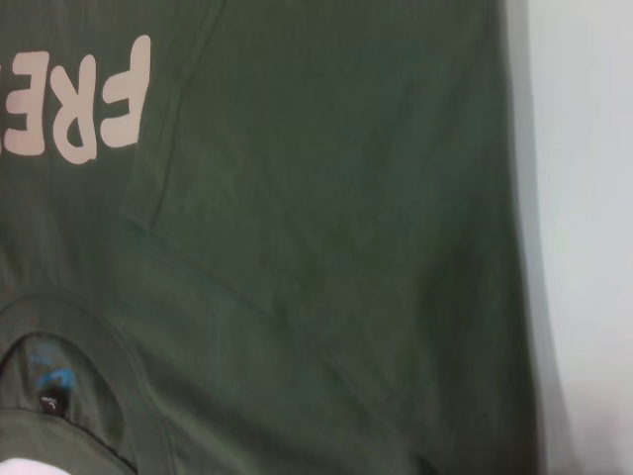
Give the depth of pixel 564,80 relative to the camera.
=> Around 18.0 centimetres
In three-dimensional space, how far apart are the shirt at pixel 345,198 and the lettering at pixel 87,105?
=> Around 15.7 centimetres
What is the true 3D distance from pixel 246,286 to pixel 134,410?
=> Around 9.2 centimetres
Report the depth value at the shirt at pixel 345,198.
=> Around 21.6 centimetres
Need the camera-distance difference: the lettering at pixel 87,105 minus pixel 244,306.
=> Around 5.4 centimetres
Is pixel 246,286 nearer the camera than pixel 134,410 is? Reply YES or NO.
=> YES
camera to pixel 453,143 distance pls
=> Around 19.5 centimetres
Give me the range from the camera to pixel 356,399.
=> Around 21.7 centimetres
